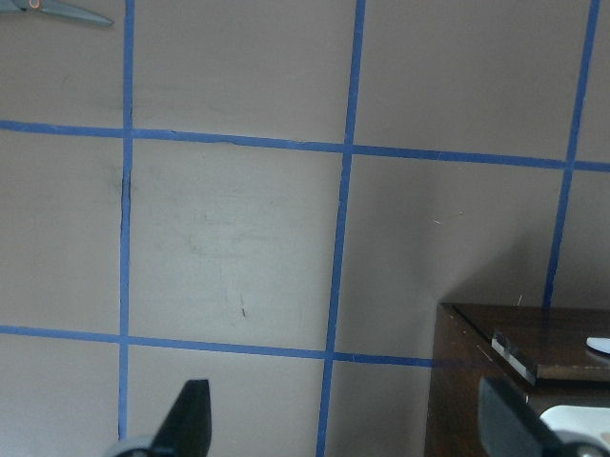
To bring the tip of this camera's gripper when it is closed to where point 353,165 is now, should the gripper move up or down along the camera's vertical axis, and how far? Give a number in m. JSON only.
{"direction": "up", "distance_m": 0.127}

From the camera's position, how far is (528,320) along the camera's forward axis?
44.6 centimetres

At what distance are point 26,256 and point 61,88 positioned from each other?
0.195 metres

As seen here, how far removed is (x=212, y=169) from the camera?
1.596 feet

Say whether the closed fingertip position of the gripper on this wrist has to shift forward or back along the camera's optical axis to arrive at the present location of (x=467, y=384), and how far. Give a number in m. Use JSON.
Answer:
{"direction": "forward", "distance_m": 0.247}

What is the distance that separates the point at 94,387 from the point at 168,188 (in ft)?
0.846

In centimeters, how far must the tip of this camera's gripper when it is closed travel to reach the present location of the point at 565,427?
21.2

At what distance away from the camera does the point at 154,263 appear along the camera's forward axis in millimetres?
503

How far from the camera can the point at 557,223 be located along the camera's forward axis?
48.7 centimetres

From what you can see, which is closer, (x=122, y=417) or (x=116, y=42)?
(x=116, y=42)

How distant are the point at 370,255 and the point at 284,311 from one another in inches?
4.64

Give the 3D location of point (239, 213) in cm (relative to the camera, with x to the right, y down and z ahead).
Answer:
(-7.8, -1.6, 49.3)

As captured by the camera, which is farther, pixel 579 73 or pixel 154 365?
pixel 154 365

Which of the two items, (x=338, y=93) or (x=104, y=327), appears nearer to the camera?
(x=338, y=93)

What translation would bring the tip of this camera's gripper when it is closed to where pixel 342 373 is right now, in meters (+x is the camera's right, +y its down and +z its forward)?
(0.027, 0.113, 0.357)

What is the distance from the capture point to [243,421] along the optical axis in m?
0.528

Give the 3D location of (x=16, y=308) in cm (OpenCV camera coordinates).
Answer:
(-34.2, 9.5, 51.4)

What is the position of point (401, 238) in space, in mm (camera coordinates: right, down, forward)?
(104, 12, 494)

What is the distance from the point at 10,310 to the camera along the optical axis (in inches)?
20.25

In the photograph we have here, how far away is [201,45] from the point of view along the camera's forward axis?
46.8cm

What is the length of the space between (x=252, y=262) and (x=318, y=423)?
0.211m

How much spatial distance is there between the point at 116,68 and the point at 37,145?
124mm

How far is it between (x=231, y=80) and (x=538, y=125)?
333mm

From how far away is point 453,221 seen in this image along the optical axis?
49.0cm

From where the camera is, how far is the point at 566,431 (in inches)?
11.21
